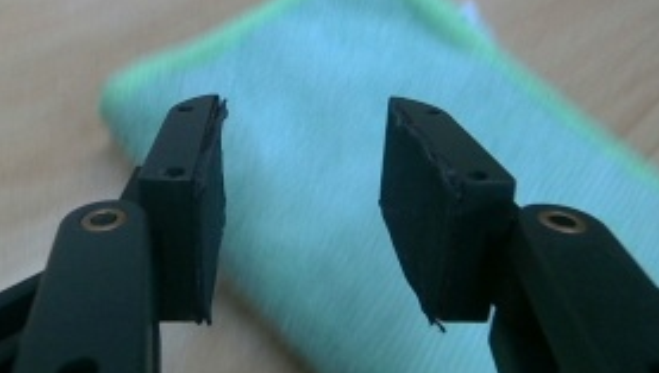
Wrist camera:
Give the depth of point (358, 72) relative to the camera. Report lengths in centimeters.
Its depth is about 17.0 centimeters.
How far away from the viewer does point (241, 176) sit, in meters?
It's about 0.150 meters away.
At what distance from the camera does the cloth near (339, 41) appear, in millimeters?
175 millimeters, roughly.
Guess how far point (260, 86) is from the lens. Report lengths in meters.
Roughly 0.162 meters from the viewpoint.
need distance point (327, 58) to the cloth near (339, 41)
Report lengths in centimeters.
About 0.9 centimeters apart.
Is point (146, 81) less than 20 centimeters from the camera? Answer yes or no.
yes
